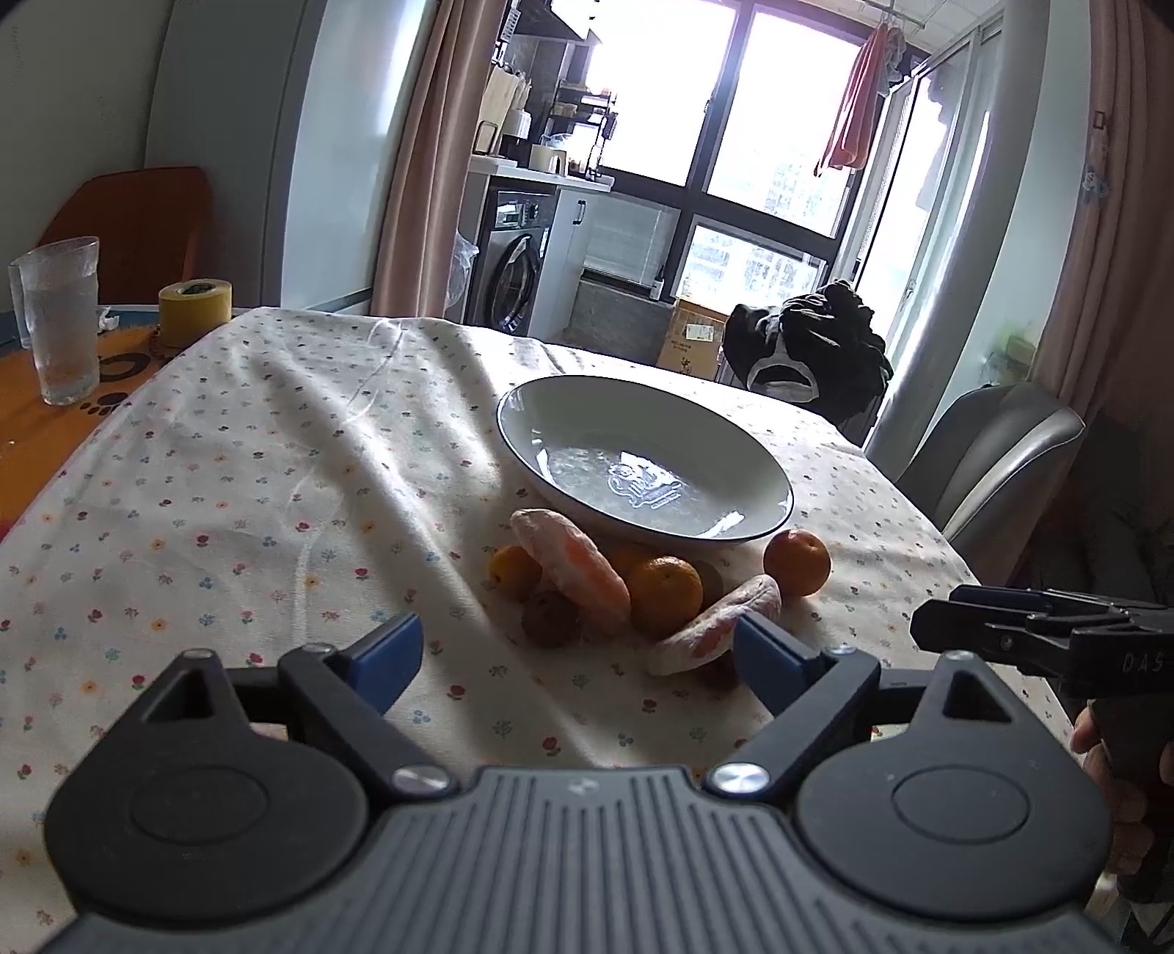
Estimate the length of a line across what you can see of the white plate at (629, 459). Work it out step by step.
Real size ≈ 19.9 cm
Edges: (498, 422), (792, 504)
Size in pixels = √((792 - 498)² + (504 - 422)²) = 305 px
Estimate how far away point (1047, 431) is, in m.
0.787
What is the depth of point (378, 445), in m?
0.338
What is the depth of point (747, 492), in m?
0.381
